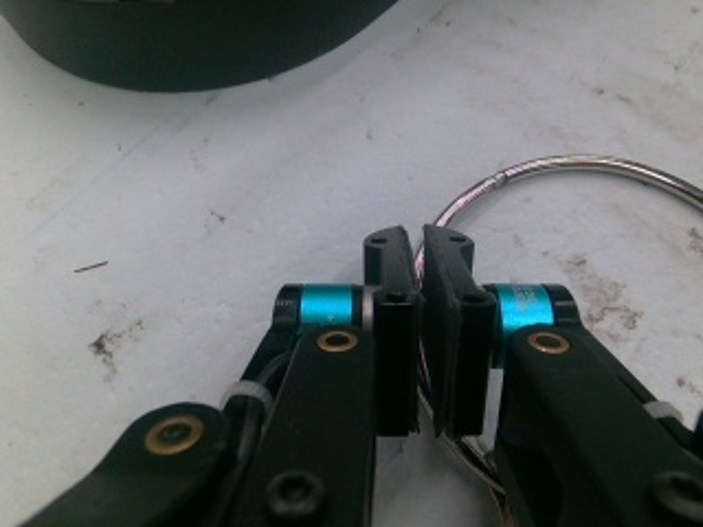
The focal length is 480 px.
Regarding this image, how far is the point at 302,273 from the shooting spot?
0.118 meters

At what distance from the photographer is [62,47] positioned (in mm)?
138

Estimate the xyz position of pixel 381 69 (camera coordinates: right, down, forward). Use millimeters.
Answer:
(9, -58, 143)

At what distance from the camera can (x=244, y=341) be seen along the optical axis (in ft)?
0.367

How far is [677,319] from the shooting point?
0.105 metres

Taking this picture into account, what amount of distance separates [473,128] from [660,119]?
52mm

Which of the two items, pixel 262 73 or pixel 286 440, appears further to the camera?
pixel 262 73

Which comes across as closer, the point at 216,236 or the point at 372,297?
the point at 372,297

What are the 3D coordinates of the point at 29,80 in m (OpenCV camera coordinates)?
(-0.100, -0.057, 0.152)

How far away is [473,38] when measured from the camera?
0.475ft

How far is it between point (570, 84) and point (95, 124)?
13.9 centimetres

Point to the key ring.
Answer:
[673, 187]

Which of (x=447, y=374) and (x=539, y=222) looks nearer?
(x=447, y=374)

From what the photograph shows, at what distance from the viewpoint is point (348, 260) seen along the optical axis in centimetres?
11.8

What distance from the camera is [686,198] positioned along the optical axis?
0.116m

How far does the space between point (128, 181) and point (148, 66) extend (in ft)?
0.108

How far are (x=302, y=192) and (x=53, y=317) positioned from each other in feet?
0.223

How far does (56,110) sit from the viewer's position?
0.146 m
